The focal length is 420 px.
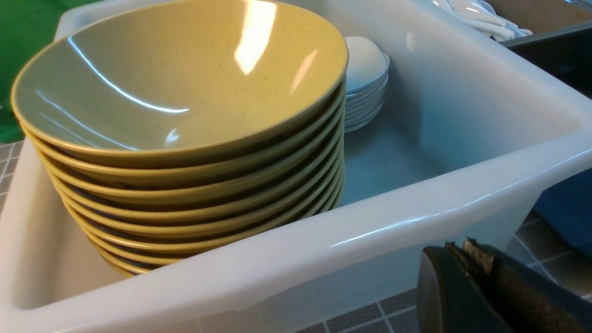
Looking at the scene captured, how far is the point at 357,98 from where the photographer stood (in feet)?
1.476

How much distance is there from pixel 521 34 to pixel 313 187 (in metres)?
0.426

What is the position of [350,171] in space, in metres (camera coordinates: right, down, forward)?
(0.057, 0.000, 0.454)

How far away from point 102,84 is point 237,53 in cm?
11.4

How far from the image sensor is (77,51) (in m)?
0.317

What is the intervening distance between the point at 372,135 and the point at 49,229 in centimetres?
34.6

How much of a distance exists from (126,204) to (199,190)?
0.047 m

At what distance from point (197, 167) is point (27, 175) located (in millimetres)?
172

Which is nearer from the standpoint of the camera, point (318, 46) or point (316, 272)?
point (316, 272)

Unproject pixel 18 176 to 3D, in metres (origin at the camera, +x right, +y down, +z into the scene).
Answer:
(-0.204, 0.004, 0.307)

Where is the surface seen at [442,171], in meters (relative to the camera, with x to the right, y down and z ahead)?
(0.153, 0.000, 0.444)

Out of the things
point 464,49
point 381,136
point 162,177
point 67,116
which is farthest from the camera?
point 381,136

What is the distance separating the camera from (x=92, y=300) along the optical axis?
215mm

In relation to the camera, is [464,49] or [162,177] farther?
[464,49]

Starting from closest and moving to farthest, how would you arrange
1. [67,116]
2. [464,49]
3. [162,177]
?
[162,177]
[67,116]
[464,49]

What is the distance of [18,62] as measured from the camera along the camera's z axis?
23.94 inches

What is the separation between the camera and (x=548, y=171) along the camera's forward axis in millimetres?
245

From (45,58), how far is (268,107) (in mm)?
165

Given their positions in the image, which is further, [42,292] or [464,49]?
[464,49]

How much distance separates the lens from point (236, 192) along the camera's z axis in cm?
24.0

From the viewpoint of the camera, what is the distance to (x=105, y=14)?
0.568 m

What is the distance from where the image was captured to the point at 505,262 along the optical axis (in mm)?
102

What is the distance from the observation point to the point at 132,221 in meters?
0.245
